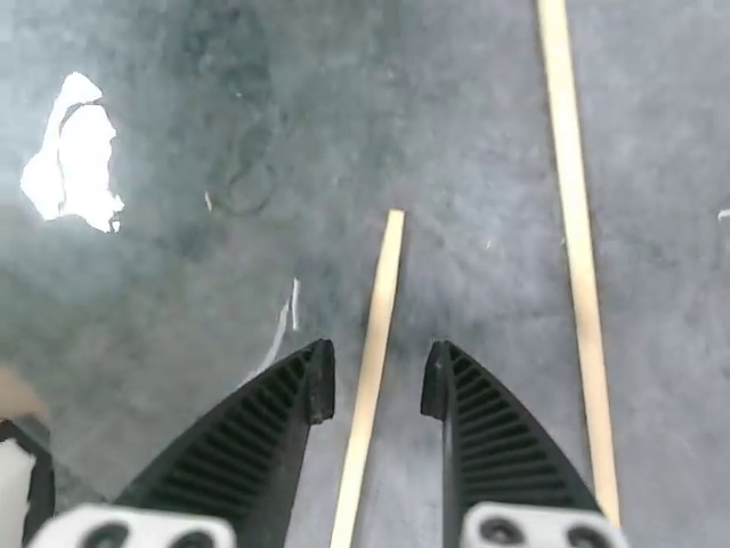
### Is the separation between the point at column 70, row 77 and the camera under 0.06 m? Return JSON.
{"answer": false}

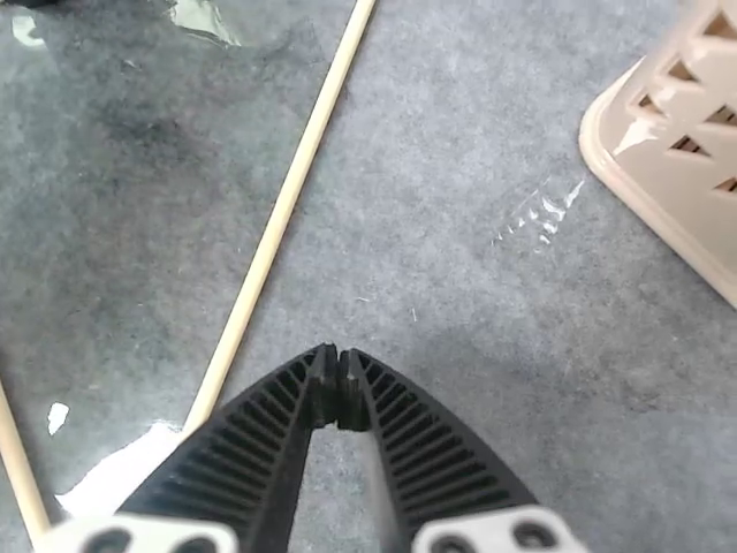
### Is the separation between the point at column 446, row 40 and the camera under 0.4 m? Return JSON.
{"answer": true}

